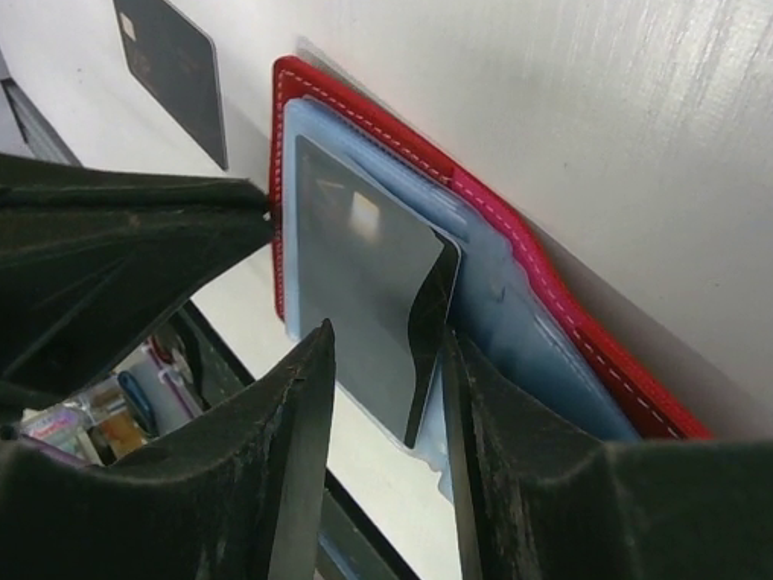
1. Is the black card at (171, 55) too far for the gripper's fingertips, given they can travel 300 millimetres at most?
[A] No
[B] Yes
A
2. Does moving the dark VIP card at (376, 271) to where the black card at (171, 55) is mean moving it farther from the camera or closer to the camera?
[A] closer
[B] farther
B
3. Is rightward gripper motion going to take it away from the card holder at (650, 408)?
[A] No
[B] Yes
A
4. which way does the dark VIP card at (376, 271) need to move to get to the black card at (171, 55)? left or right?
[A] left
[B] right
A
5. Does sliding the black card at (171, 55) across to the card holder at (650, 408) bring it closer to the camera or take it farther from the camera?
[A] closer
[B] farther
A
